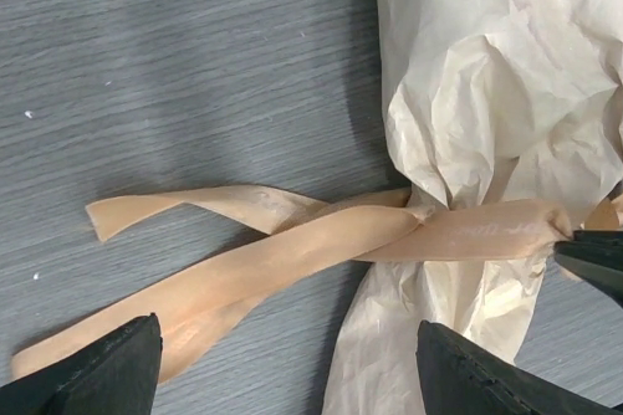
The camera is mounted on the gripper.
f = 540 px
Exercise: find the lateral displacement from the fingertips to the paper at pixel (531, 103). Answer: right 10.0 cm
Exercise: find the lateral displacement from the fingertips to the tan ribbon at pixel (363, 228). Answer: right 3.6 cm
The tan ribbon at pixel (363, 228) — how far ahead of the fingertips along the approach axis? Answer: 9.5 cm
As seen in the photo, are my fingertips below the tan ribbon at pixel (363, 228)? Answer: yes
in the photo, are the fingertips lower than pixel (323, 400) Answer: no
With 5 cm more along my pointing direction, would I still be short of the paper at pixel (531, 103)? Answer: yes
